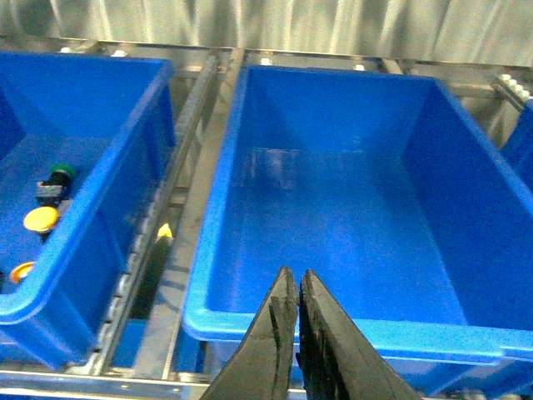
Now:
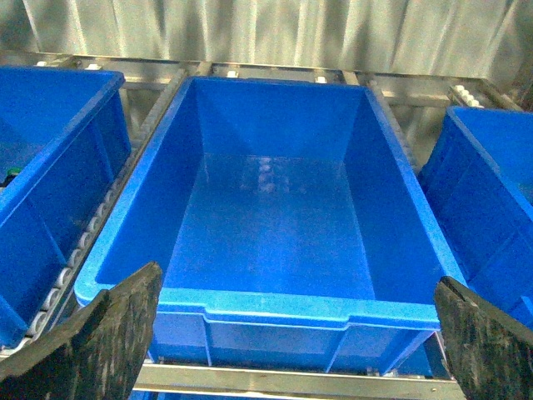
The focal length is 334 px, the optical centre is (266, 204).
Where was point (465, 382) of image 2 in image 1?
on the gripper
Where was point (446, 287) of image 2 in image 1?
on the gripper
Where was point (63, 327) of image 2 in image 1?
on the gripper
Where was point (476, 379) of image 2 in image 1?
on the gripper
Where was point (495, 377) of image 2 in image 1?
on the gripper
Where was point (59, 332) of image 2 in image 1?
on the gripper
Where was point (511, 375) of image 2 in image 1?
on the gripper
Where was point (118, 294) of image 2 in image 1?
on the gripper
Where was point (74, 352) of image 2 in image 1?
on the gripper
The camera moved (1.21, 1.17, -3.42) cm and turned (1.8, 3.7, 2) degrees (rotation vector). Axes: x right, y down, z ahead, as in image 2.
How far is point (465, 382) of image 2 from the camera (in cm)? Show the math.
Same point in image 1: it moves with the camera, so can't triangulate
Depth by eye ≈ 8.8 cm
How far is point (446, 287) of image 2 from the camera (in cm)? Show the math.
Same point in image 1: it moves with the camera, so can't triangulate
Depth by eye ≈ 9.7 cm
